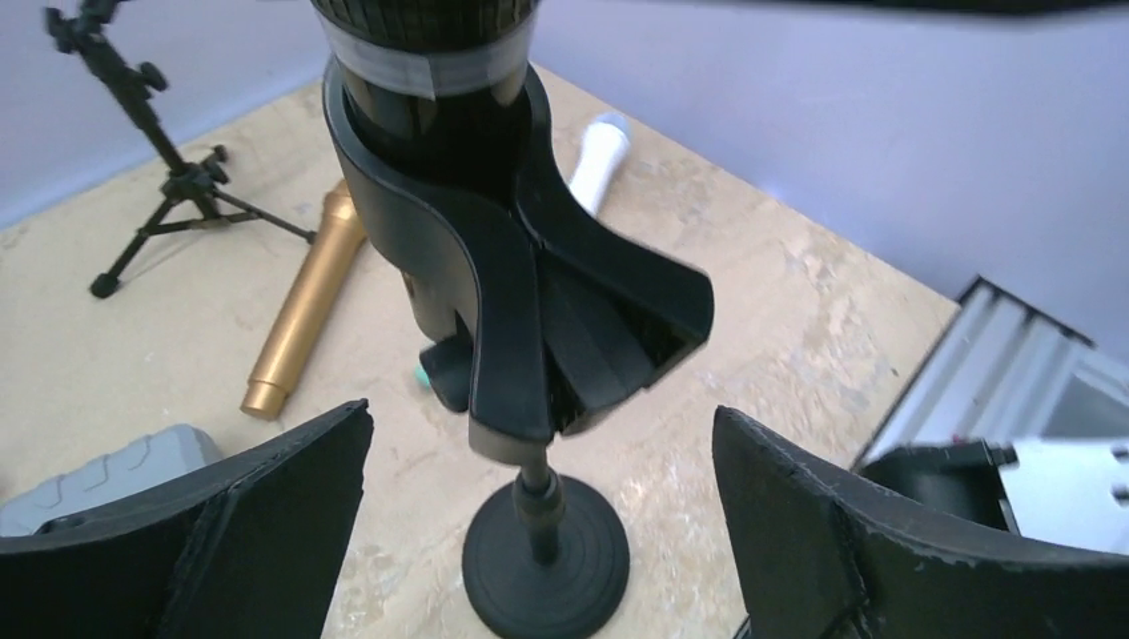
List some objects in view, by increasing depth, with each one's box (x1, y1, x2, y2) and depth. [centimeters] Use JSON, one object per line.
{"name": "gold microphone", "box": [241, 180, 366, 419], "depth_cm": 45.6}
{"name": "black tripod", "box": [45, 0, 316, 298], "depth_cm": 48.7}
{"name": "white microphone", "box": [568, 112, 630, 217], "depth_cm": 55.8}

